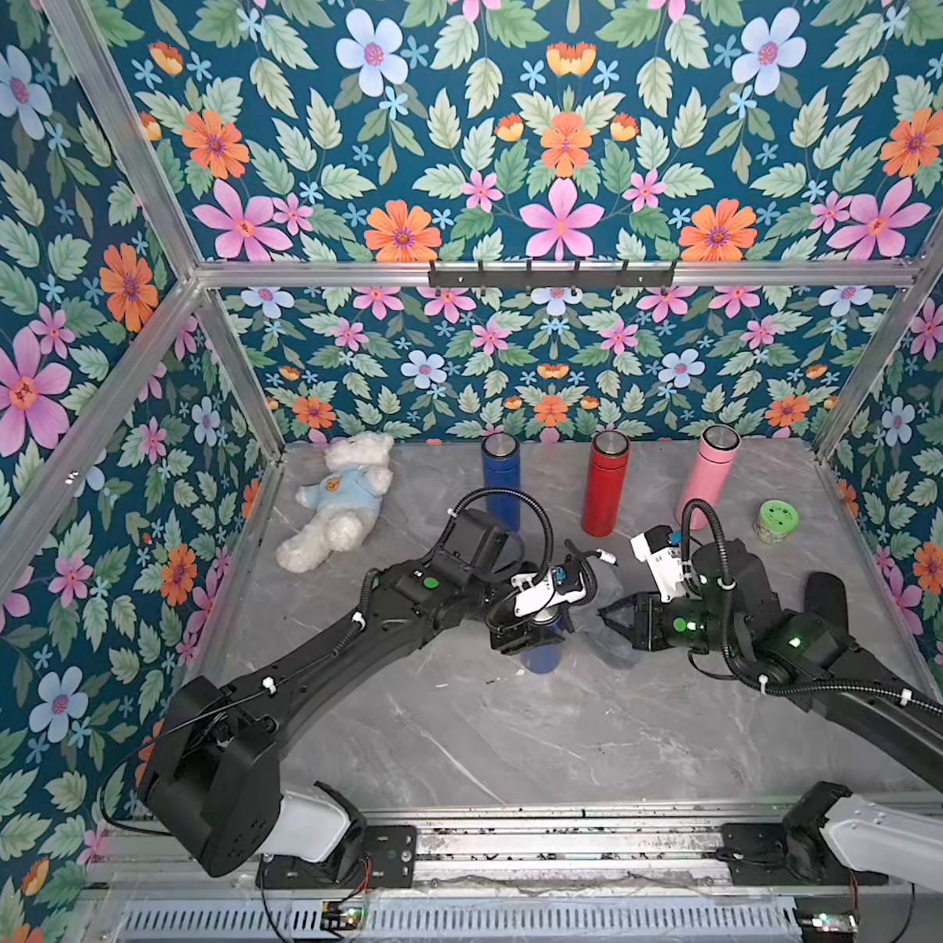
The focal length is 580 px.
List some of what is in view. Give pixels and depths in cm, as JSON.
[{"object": "green round lid container", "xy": [777, 519], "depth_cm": 104.4}, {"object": "black hook rail", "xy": [530, 279], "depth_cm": 93.5}, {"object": "black oval case", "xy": [825, 595], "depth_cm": 98.8}, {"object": "white teddy bear toy", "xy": [340, 505], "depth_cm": 103.3}]
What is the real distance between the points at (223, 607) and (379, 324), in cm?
58.5
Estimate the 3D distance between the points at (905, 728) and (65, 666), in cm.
92.4
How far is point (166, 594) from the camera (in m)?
0.92
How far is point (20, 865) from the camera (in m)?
0.66
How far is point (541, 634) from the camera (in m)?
0.71
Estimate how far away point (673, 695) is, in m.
0.89
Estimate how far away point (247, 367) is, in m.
1.11
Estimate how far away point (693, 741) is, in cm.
84.8
